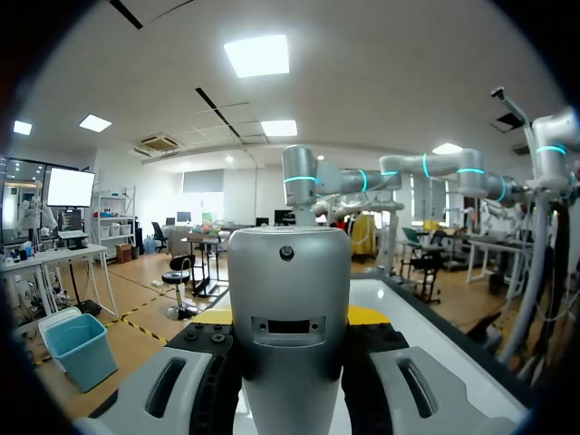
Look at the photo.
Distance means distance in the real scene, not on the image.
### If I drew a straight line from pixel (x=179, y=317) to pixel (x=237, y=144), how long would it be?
3.65m

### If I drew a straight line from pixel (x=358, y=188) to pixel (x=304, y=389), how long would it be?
0.76m

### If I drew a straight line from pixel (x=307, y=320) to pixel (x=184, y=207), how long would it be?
5.80m

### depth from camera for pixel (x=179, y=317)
1.55m

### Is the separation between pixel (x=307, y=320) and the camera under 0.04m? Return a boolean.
false

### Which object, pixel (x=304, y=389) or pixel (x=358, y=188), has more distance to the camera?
pixel (x=358, y=188)

